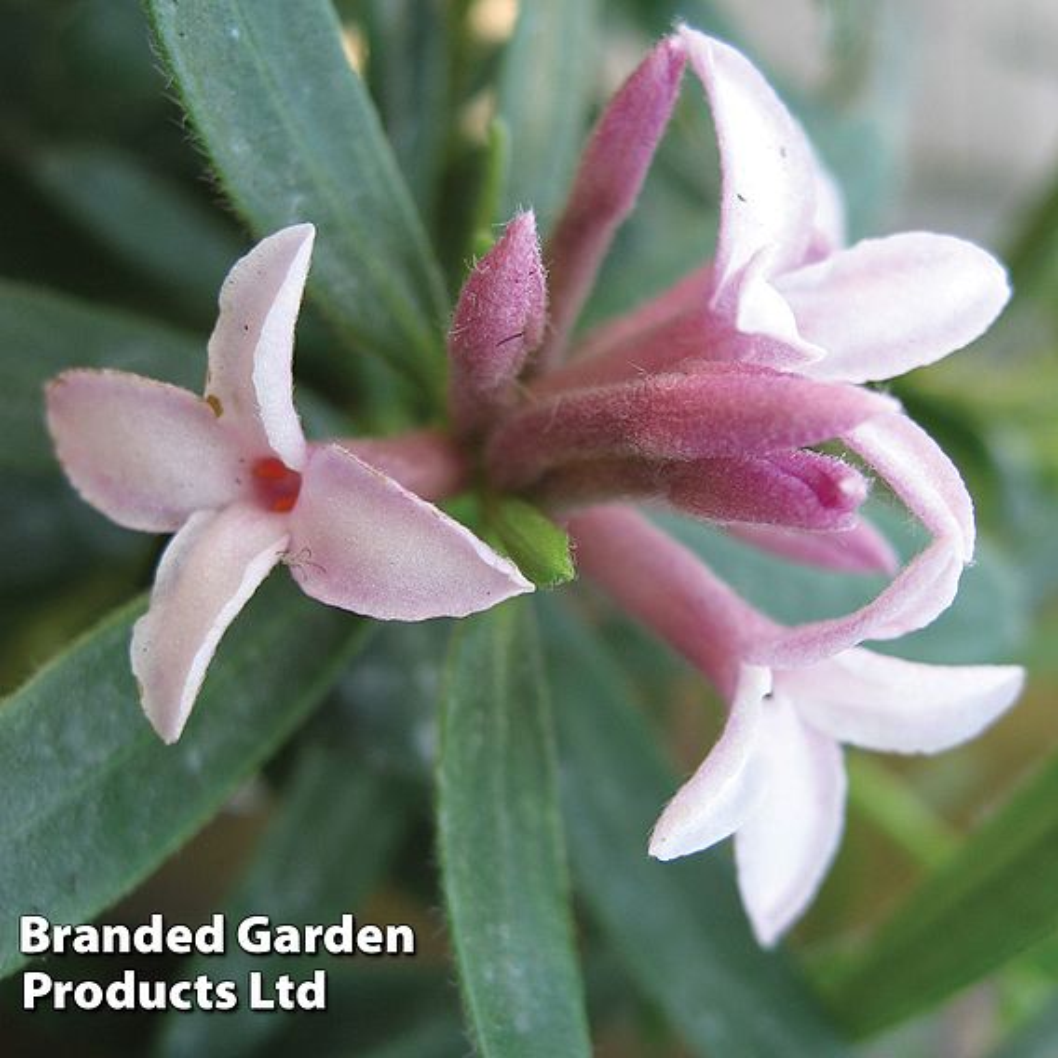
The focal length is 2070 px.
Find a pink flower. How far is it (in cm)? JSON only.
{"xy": [256, 490], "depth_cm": 6.5}
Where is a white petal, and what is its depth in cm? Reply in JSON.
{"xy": [755, 162], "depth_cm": 6.5}
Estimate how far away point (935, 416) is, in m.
0.112
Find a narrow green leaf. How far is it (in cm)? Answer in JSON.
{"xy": [505, 846], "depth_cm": 7.4}
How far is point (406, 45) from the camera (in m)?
0.097
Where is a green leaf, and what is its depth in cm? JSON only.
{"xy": [654, 895], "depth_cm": 8.8}
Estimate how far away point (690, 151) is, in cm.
11.0
